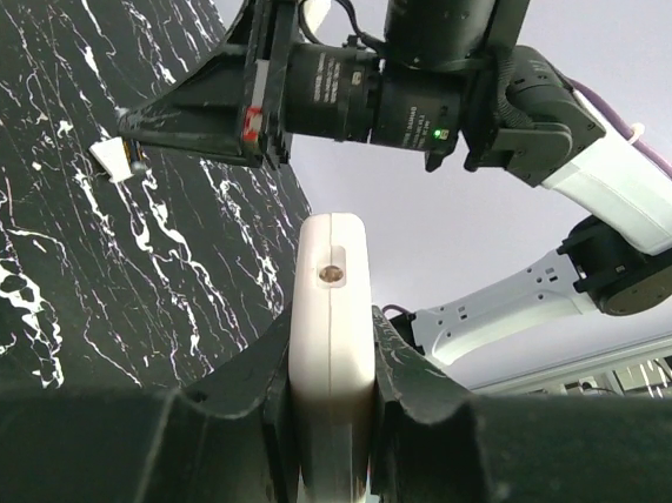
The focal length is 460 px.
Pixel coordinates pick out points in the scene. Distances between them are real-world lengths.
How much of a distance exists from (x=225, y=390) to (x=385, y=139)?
238 mm

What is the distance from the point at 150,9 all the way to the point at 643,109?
74.0 cm

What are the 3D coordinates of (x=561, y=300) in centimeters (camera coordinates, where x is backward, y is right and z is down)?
(-46.7, 23.2, 5.0)

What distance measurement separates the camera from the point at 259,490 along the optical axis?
6.3 cm

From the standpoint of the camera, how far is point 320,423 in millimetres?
89

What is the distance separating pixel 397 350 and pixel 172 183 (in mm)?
430

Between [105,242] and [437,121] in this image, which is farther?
[105,242]

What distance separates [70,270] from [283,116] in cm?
19.3

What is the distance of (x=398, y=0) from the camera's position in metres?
0.239

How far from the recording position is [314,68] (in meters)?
0.270

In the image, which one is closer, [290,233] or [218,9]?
[290,233]

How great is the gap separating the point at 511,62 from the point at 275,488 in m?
0.261

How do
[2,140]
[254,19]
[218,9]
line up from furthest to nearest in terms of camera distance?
[218,9], [2,140], [254,19]

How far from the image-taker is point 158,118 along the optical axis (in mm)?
284

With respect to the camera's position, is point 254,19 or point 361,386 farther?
point 254,19

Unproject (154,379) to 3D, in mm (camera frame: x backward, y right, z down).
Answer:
(-360, -143, 100)

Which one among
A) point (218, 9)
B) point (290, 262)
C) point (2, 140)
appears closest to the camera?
point (2, 140)

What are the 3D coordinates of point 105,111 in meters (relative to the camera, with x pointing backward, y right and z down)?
(-0.426, -0.215, -0.131)

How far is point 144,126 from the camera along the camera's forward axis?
0.283 metres

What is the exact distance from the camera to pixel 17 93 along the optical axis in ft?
1.127

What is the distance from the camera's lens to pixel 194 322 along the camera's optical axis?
1.404 ft

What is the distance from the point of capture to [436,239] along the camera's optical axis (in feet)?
2.799

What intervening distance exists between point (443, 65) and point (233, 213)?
0.371m
